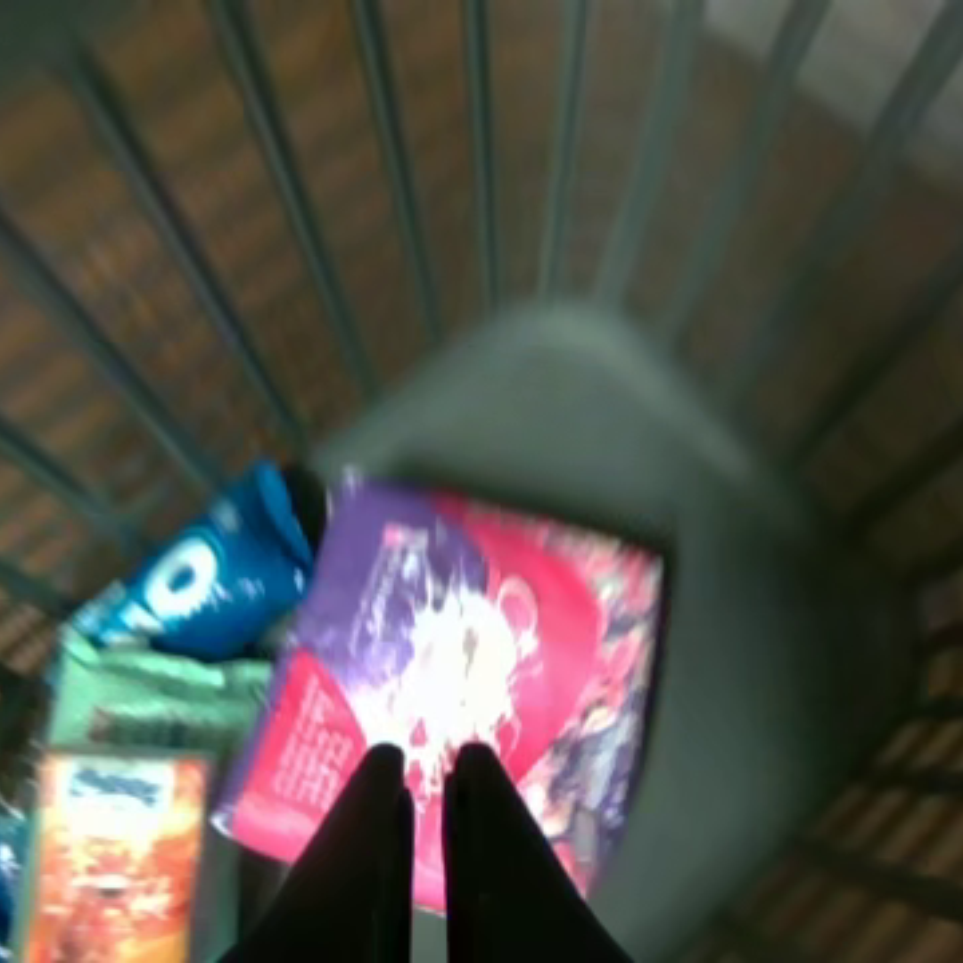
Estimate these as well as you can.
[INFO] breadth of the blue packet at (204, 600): 4.9cm
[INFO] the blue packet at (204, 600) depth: 32.5cm
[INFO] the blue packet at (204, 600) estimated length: 9.3cm
